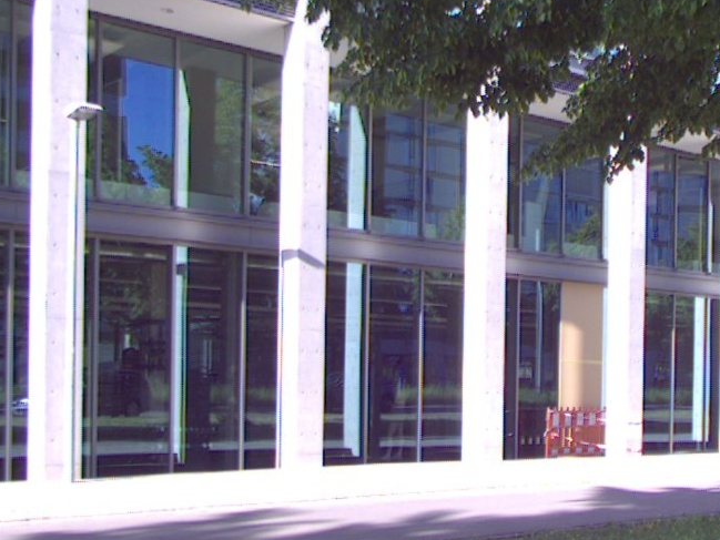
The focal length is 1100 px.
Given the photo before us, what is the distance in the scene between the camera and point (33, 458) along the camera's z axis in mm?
14349

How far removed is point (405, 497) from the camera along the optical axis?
42.8ft

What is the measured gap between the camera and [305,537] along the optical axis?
32.9ft

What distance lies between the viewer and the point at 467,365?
61.8 ft

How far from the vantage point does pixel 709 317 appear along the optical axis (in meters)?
28.1

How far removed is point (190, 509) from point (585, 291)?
13.3 metres

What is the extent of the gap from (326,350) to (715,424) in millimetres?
14984

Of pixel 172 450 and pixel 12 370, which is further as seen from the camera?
pixel 172 450

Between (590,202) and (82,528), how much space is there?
1772 centimetres

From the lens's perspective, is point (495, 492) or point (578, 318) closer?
point (495, 492)

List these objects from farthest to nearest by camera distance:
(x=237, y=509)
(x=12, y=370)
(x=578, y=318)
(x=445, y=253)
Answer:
(x=578, y=318), (x=445, y=253), (x=12, y=370), (x=237, y=509)

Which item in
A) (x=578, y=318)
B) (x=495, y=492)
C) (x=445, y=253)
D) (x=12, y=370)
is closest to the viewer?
(x=495, y=492)

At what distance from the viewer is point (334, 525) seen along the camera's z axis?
1071cm

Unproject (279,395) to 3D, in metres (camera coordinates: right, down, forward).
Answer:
(-1.19, 1.82, 16.62)

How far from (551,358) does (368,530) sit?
1254 centimetres

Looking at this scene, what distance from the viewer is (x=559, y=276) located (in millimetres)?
22537

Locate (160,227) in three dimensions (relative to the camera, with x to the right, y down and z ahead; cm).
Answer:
(-301, -60, 1728)

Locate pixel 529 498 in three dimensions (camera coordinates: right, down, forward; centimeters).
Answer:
(207, 267, 1309)

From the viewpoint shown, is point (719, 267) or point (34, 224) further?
point (719, 267)

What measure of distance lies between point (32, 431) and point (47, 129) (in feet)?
12.2

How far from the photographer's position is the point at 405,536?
32.9 feet

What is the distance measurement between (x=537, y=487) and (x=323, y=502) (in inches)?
132

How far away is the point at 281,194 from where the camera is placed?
666 inches
